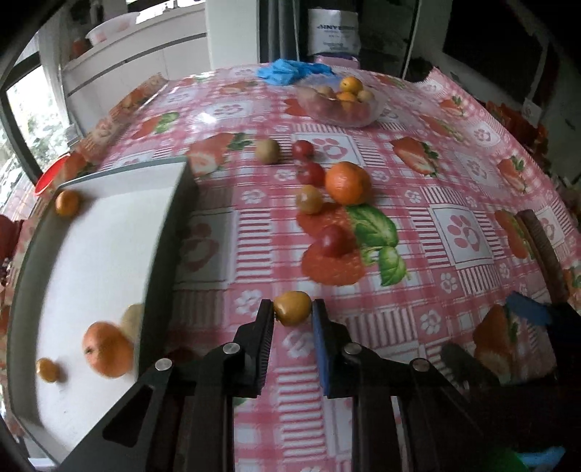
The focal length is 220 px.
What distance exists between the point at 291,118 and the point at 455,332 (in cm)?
30.8

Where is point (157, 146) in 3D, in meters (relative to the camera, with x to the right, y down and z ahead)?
(-0.184, -0.139, 0.242)

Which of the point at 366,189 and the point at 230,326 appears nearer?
the point at 230,326

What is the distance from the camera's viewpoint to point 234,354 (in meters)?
0.074

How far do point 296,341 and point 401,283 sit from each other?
8.8cm

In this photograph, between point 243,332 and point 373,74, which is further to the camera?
point 373,74

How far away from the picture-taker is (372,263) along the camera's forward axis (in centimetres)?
16.1

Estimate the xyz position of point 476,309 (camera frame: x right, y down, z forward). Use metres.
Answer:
(0.158, 0.053, 0.140)

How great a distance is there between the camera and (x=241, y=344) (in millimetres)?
81

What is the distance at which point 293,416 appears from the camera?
107mm

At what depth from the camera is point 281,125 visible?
10.23 inches

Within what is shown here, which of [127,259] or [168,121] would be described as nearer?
[127,259]

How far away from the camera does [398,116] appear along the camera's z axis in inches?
11.97

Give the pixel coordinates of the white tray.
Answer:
(91, 272)

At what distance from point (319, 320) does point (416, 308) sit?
91 millimetres

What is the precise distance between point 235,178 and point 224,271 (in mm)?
99

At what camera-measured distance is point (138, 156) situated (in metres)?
0.231

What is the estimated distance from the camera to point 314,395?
114mm

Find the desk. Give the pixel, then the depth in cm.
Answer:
(418, 225), 18.2 cm

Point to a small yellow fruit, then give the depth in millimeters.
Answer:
(292, 308), 111 millimeters
